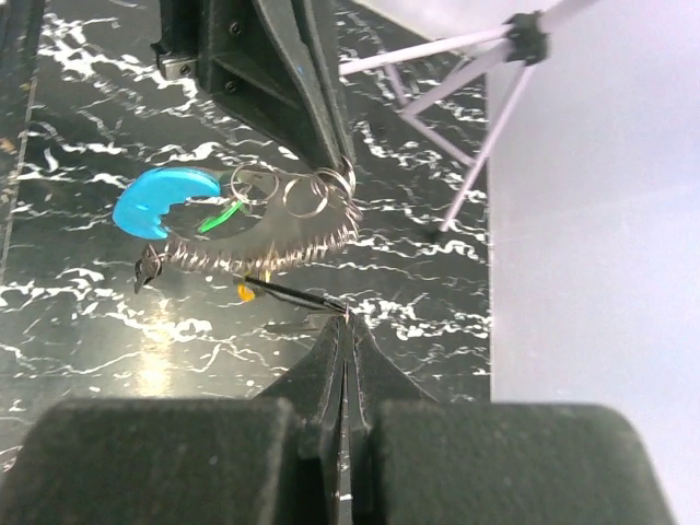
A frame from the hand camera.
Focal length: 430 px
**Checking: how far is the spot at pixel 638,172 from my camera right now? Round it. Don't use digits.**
twenty-four inches

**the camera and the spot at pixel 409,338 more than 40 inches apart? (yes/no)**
no

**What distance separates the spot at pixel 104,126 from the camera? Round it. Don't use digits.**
nineteen inches

